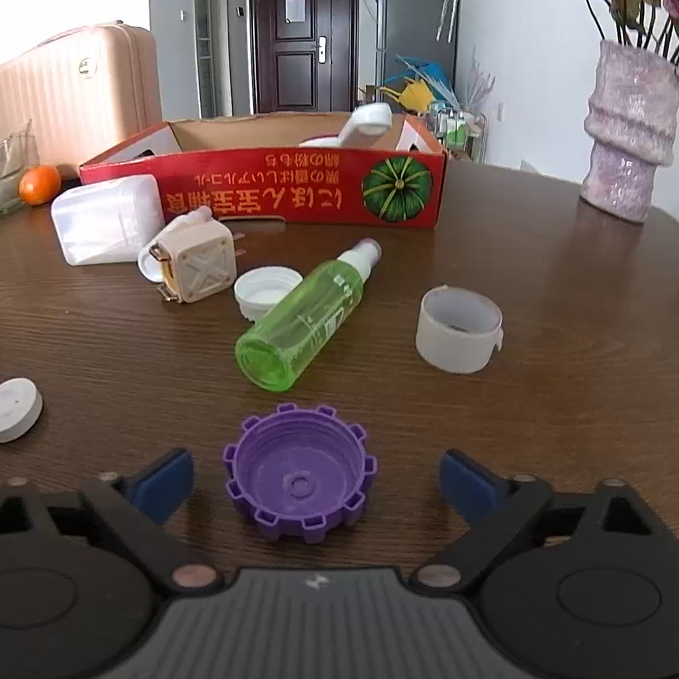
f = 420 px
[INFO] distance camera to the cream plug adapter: 9.6 in
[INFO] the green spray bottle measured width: 1.2 in
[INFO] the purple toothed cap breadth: 2.0 in
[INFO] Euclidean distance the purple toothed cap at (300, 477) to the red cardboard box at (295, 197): 9.9 in
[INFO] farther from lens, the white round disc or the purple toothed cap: the white round disc
